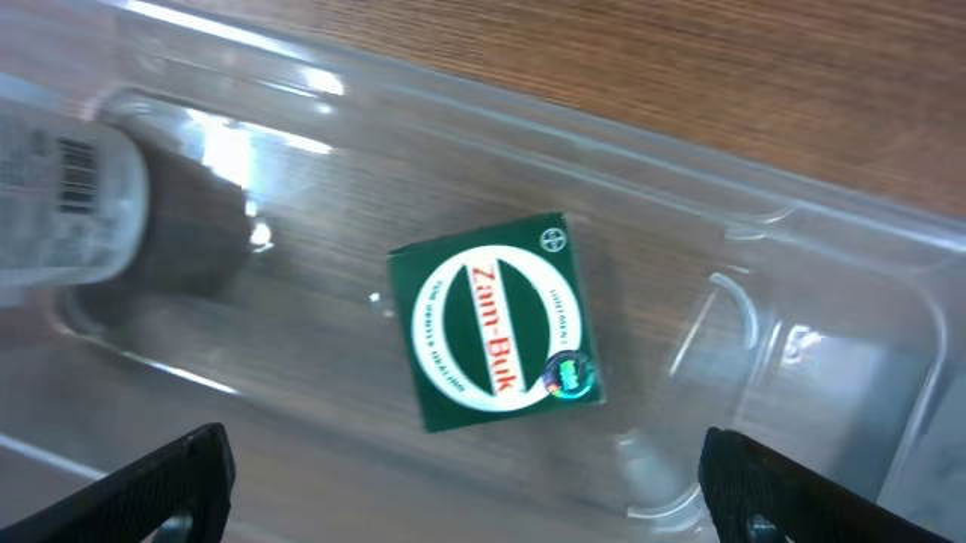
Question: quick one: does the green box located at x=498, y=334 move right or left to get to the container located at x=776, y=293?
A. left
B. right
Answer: B.

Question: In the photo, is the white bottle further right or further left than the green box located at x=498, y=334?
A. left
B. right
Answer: A.

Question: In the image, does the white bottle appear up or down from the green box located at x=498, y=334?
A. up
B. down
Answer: A.

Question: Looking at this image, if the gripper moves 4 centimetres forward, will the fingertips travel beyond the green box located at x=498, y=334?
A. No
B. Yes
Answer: A.

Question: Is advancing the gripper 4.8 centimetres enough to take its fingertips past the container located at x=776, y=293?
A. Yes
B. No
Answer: B.

